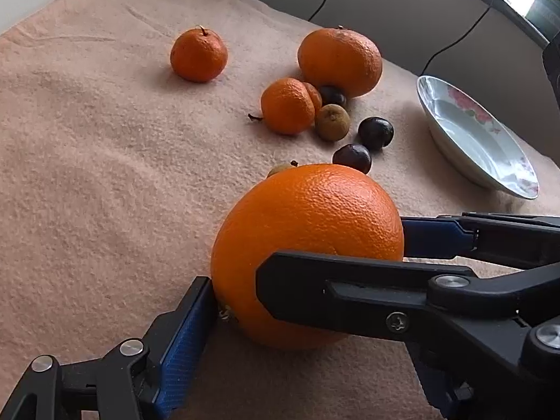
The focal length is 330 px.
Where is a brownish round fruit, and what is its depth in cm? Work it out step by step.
Location: (331, 120)
Edge pixels: (332, 104), (332, 141)
Apparent size = 141 − 104 = 37 px
Actual size ≈ 2.6 cm
Distance = focal length × actual size ÷ apparent size = 330 × 2.6 ÷ 37 = 23.2 cm
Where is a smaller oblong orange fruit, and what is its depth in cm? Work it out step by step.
Location: (286, 103)
Edge pixels: (274, 82), (299, 133)
Apparent size = √((299 − 274)² + (133 − 82)²) = 57 px
Actual size ≈ 3.6 cm
Distance = focal length × actual size ÷ apparent size = 330 × 3.6 ÷ 57 = 20.8 cm
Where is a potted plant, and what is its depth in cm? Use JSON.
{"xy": [552, 9], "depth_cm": 48.7}
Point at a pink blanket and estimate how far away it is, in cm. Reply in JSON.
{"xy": [59, 190], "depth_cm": 11.6}
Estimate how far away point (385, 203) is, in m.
0.109
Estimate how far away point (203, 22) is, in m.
0.270
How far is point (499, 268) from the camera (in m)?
0.215
